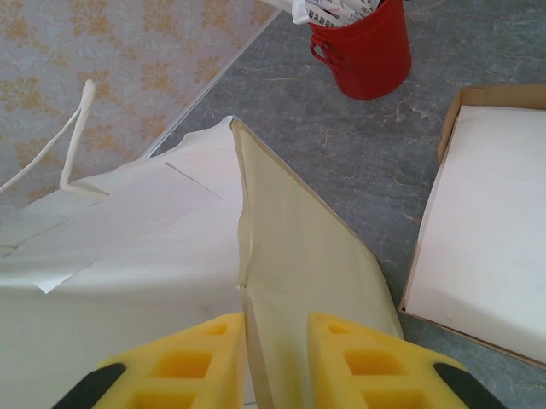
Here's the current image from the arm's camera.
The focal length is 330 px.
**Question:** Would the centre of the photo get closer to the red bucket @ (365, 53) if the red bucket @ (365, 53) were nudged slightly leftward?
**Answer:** Yes

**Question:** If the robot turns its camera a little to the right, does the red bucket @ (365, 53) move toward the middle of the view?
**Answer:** Yes

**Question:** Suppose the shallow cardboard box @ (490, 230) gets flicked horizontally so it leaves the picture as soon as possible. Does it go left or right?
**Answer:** Right

